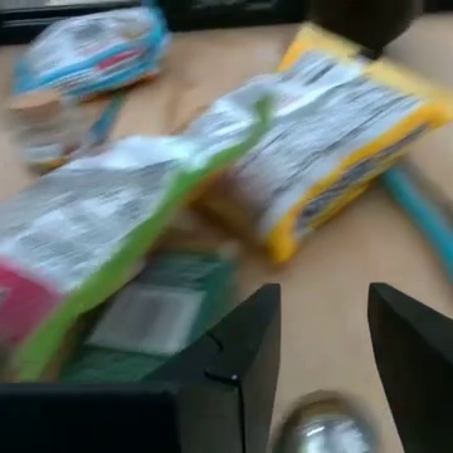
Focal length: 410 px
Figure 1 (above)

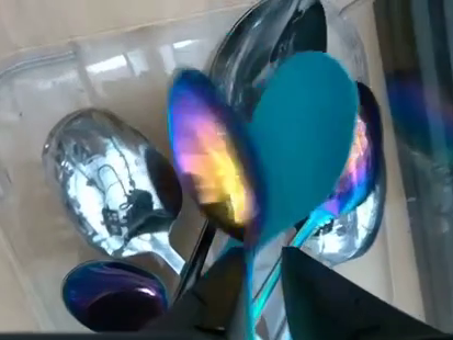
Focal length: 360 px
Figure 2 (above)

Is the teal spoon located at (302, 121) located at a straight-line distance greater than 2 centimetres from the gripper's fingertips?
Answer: yep
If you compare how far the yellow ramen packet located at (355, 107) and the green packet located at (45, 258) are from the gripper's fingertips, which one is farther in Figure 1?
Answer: yellow ramen packet
